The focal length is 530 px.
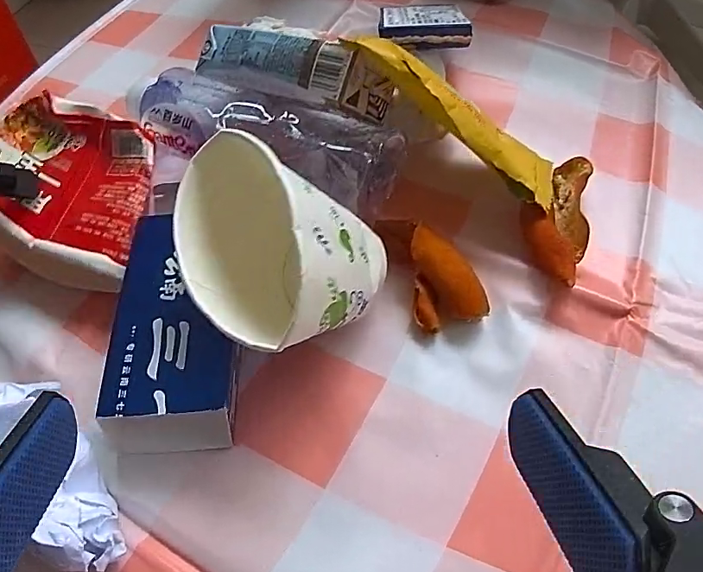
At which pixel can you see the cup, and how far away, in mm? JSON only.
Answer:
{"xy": [288, 248], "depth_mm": 184}

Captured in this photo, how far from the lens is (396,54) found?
0.231m

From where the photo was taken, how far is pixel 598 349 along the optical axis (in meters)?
0.233

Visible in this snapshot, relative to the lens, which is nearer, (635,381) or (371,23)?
(635,381)

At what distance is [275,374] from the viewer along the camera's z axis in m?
0.240

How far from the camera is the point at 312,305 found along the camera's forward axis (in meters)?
0.178

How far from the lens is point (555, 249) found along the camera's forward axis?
24.3cm

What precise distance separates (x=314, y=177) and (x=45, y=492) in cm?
18.8

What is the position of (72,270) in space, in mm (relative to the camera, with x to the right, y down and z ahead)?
(-143, -7, 248)

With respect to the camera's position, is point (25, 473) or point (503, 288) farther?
point (503, 288)

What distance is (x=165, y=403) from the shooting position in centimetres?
19.2

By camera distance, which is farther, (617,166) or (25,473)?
(617,166)

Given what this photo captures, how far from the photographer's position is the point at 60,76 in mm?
394

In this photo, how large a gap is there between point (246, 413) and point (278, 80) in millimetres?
173

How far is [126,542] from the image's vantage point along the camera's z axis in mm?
199

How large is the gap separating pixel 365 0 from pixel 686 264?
1.034 ft

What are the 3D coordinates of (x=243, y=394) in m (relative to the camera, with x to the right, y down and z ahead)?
(-0.048, 0.050, 0.235)

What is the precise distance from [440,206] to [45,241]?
0.210 metres
